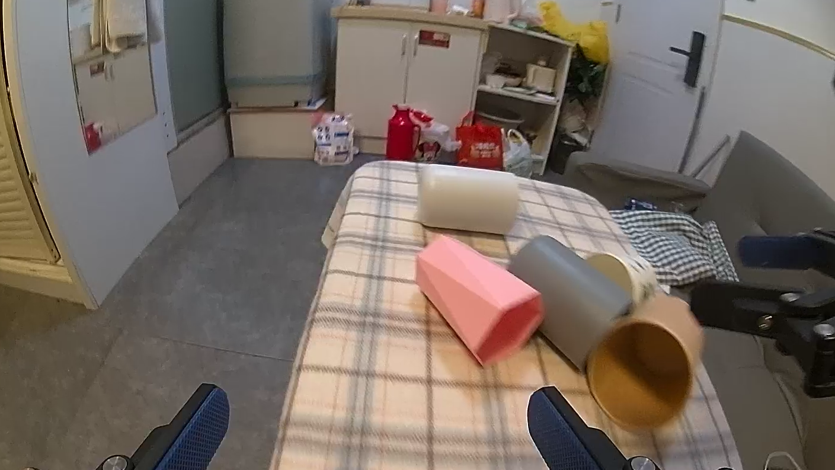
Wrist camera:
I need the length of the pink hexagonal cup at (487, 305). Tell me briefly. around 10.9 centimetres
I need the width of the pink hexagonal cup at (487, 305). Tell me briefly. Roughly 5.6 centimetres.
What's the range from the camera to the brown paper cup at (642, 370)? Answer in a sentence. The camera is 25.7 centimetres from the brown paper cup at (642, 370).
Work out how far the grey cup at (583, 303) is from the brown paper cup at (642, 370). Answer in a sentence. It's about 10.9 centimetres.
